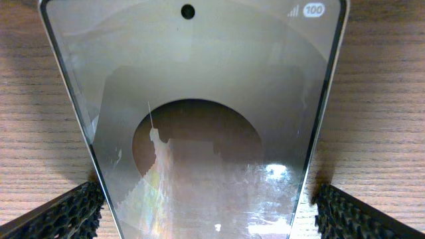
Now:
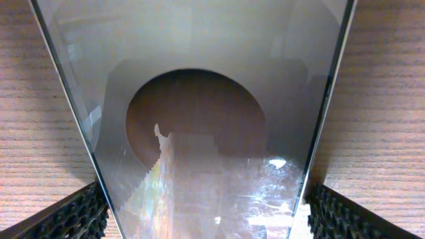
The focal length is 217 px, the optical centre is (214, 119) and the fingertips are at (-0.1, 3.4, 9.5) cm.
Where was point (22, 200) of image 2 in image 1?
[10, 204]
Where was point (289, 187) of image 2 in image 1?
[285, 203]
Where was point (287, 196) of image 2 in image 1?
[285, 213]
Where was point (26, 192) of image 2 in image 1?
[13, 198]
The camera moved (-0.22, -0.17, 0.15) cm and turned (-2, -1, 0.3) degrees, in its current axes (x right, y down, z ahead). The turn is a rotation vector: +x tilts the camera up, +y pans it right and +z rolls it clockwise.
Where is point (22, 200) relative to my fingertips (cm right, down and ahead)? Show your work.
In image 1: (10, 204)
Lens distortion: small
Corrected for the turn = (10, 204) rotated by (2, 1, -0.3) degrees = (20, 195)
Parallax in y = 195 - 200 = -5 px, too small to triangulate
Estimated depth ≈ 10.0 cm
Right of the camera ≈ -9.0 cm
Down from the camera ≈ 3.8 cm
From the fingertips = (right, down, depth) - fingertips = (-9.0, 3.8, 10.0) - (-0.1, 3.4, 9.5) = (-8.9, 0.4, 0.5) cm
If I closed now, would that point be between the fingertips? no
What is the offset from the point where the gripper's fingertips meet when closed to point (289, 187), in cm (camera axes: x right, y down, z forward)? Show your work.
In image 1: (285, 203)
Lens distortion: small
Corrected for the turn = (285, 203) rotated by (2, 1, -0.3) degrees = (289, 194)
Parallax in y = 194 - 187 = 7 px, too small to triangulate
Estimated depth ≈ 8.6 cm
Right of the camera = (x - centre x) * depth / focal length = (289 - 214) * 8.6 / 217 = 3.0 cm
Down from the camera = (y - centre y) * depth / focal length = (187 - 119) * 8.6 / 217 = 2.7 cm
From the fingertips = (right, down, depth) - fingertips = (3.0, 2.7, 8.6) - (-0.1, 3.4, 9.5) = (3.1, -0.7, -0.9) cm
If I closed now, would that point be between the fingertips? maybe
